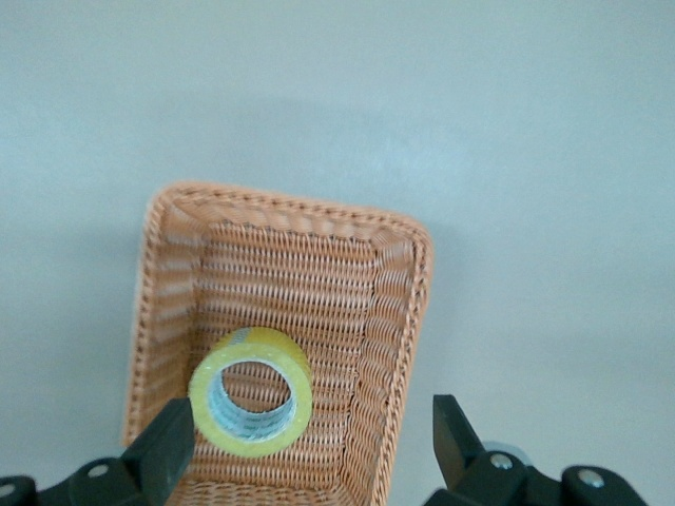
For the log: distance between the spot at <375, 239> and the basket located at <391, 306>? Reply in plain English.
The real-world distance between the spot at <375, 239> and the basket located at <391, 306> is approximately 6.3 cm.
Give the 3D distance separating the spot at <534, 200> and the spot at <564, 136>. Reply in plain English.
Measured point to point, the spot at <534, 200> and the spot at <564, 136> are 6.8 cm apart.
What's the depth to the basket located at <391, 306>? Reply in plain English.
Along the camera's viewing axis, the basket located at <391, 306> is 37.1 cm out.
